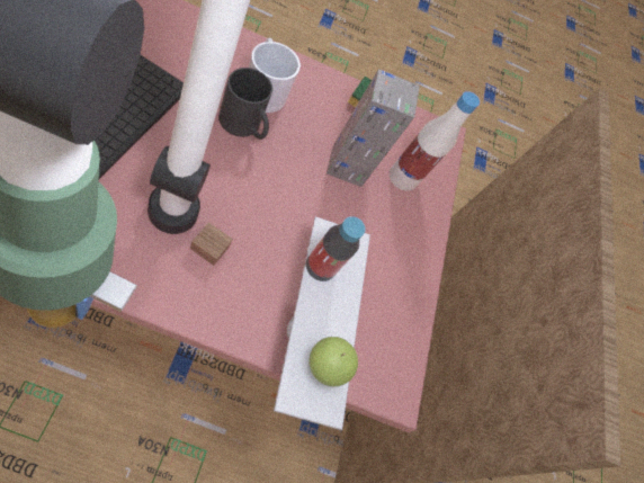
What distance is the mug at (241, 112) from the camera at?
35.2 inches
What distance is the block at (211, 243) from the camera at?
32.1 inches
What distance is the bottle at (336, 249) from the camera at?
27.2 inches
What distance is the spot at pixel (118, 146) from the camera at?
33.3 inches
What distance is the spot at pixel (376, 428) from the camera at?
53.2 inches
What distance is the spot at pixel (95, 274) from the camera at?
12.4 inches
